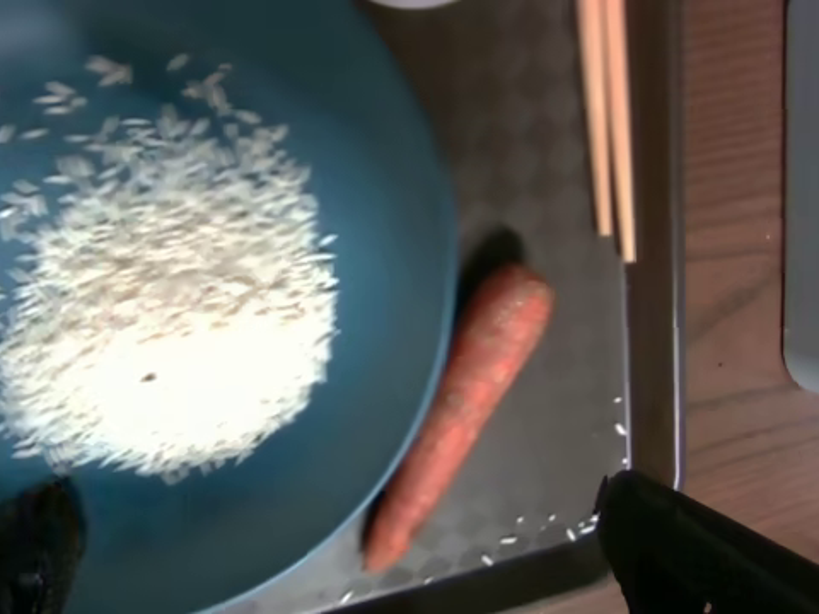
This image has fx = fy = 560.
Q: Distance from the end of the fingers to the carrot at x=461, y=410, please. Round it.
A: 10 centimetres
Q: Forward distance along the gripper's axis, fingertips to the large dark-blue bowl at x=301, y=103? Round it.
A: 11 centimetres
Q: To line the hand up with the large dark-blue bowl at x=301, y=103, how far left or right, and how far up or down? Round it.
A: Left by 1 centimetre, up by 5 centimetres
